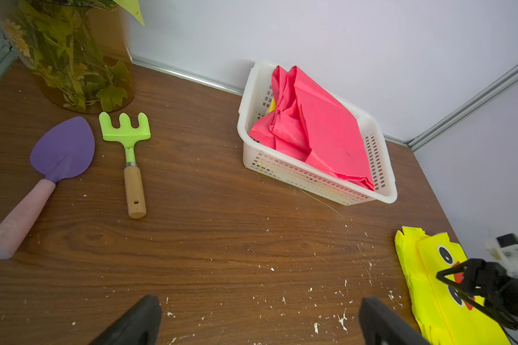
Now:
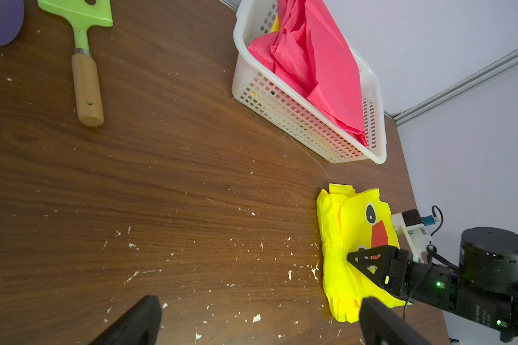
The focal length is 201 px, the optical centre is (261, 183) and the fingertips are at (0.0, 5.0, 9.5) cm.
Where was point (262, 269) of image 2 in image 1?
[286, 324]
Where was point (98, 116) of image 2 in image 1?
[142, 211]
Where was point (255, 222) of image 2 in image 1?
[275, 277]
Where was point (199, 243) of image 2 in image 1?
[225, 305]
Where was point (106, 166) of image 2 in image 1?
[148, 248]
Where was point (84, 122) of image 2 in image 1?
[132, 217]
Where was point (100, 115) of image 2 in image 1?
[143, 209]
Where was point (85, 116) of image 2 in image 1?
[133, 212]
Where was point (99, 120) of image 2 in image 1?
[142, 213]
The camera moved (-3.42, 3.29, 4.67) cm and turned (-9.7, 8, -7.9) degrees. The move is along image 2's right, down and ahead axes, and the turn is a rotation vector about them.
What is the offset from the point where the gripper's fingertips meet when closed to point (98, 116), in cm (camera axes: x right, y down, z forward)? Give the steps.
Same point in image 1: (142, 211)
Lens distortion: small, but non-square pixels can throw off triangulation
Depth ≈ 23.2 cm
Right of the camera ≈ -18.7 cm
Down from the camera ≈ -7.2 cm
Offset = (right, down, depth) − fingertips = (-18.7, -7.2, 23.2) − (0.0, 5.0, 9.5) = (-18.7, -12.2, 13.7) cm
Between the fingers? no
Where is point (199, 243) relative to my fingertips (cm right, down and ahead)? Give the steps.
Same point in image 1: (225, 305)
Lens distortion: small, but non-square pixels can throw off triangulation
Depth ≈ 27.3 cm
Right of the camera ≈ -8.4 cm
Down from the camera ≈ 7.6 cm
Offset = (right, down, depth) − fingertips = (-8.4, 7.6, 27.3) − (0.0, 5.0, 9.5) = (-8.4, 2.6, 17.8) cm
Between the fingers? no
